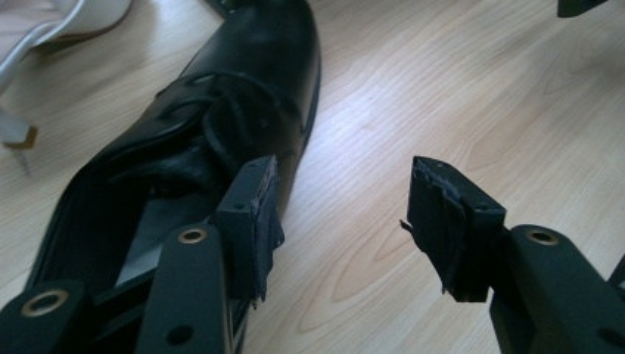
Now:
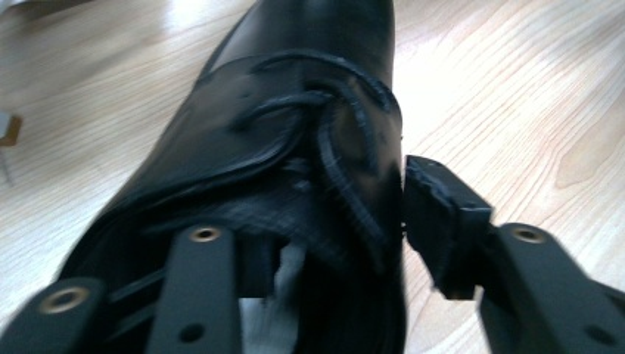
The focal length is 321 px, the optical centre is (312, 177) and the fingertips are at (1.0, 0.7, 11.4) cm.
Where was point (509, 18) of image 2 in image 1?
[432, 35]
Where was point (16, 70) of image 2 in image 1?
[33, 93]
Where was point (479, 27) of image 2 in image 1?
[406, 44]
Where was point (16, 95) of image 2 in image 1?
[33, 111]
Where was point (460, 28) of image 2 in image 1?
[389, 46]
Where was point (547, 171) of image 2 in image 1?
[460, 157]
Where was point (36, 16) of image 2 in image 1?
[48, 53]
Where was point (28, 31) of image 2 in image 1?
[42, 64]
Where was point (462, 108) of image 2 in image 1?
[388, 108]
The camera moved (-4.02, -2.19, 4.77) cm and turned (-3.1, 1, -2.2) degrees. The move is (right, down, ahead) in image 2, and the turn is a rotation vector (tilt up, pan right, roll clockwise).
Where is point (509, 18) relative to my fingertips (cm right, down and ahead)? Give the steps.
In image 1: (432, 35)
Lens distortion: small
Corrected for the turn = (432, 35) rotated by (3.1, -1, 2.2) degrees = (434, 19)
Disparity in x = 434 - 509 = -75 px
Pixels from centre = 434 - 312 = 122 px
Depth = (focal length * move right - pixels from centre * move ahead) / disparity = (321 * (-4.02) - 122 * 4.77) / (-75) = (-1290.42 - 581.94) / (-75) = -1872.36 / (-75) = 25.0 cm
Right of the camera ≈ 15.5 cm
Down from the camera ≈ -12.6 cm
From the fingertips = (right, down, depth) - fingertips = (15.5, -12.6, 25.0) - (1.0, 0.7, 11.4) = (14.5, -13.3, 13.6) cm
Would closing now pinch that exact spot? no
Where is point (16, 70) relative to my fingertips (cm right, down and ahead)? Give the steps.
In image 1: (33, 93)
Lens distortion: small
Corrected for the turn = (33, 93) rotated by (3.1, -1, 2.2) degrees = (22, 61)
Disparity in y = 61 - 70 = -9 px, too small to triangulate
Depth ≈ 16.8 cm
Right of the camera = (x - centre x) * depth / focal length = (16 - 312) * 16.8 / 321 = -15.5 cm
Down from the camera = (y - centre y) * depth / focal length = (70 - 177) * 16.8 / 321 = -5.6 cm
From the fingertips = (right, down, depth) - fingertips = (-15.5, -5.6, 16.8) - (1.0, 0.7, 11.4) = (-16.5, -6.3, 5.4) cm
Would closing now pinch that exact spot? no
